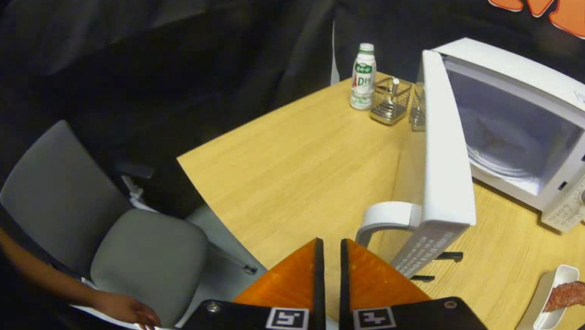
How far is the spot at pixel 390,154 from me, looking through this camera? 51.3 centimeters
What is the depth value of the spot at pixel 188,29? 66.0 centimeters
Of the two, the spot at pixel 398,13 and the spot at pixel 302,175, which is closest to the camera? the spot at pixel 302,175
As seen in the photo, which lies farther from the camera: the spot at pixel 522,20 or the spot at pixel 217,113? the spot at pixel 217,113
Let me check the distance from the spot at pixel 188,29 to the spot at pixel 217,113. 39.7 centimeters
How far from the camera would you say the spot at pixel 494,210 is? 34.7 centimeters
